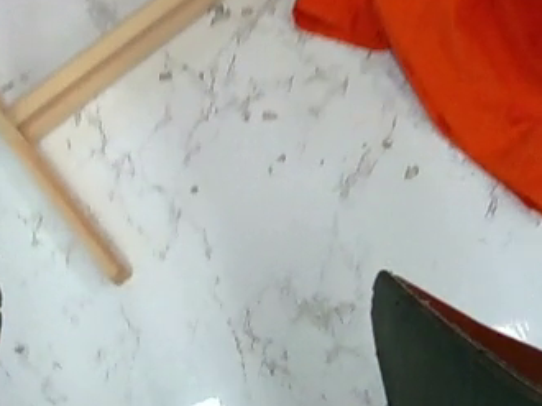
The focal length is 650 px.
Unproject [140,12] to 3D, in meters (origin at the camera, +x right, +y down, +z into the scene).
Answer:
(-0.093, -0.135, 0.450)

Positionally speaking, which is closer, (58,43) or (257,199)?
(257,199)

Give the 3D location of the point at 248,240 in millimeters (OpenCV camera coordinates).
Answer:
(-16, 25, 433)

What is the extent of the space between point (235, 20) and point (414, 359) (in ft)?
1.33

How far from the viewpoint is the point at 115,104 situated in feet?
1.55

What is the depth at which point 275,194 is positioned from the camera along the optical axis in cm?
44.2

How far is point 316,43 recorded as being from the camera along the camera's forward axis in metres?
0.48

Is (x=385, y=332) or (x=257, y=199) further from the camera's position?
(x=257, y=199)

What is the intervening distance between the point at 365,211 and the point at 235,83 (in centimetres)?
13.3

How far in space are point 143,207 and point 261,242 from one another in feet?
0.28

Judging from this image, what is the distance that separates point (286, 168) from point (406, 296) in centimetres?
32.2

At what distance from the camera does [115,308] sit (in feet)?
1.39

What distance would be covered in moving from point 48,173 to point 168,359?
15.8cm

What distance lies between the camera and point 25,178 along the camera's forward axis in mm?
459

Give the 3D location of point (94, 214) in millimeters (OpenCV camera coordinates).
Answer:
(-125, 8, 447)

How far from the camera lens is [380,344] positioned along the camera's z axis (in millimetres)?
146

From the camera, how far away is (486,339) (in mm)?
106

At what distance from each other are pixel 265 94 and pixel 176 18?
0.296 ft

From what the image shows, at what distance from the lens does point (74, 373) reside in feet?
1.35

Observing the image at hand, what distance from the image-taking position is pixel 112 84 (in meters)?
0.48

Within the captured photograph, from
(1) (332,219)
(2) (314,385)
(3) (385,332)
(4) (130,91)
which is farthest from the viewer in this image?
(4) (130,91)

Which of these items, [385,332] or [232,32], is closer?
[385,332]

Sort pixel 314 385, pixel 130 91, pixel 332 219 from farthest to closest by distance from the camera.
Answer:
pixel 130 91 → pixel 332 219 → pixel 314 385
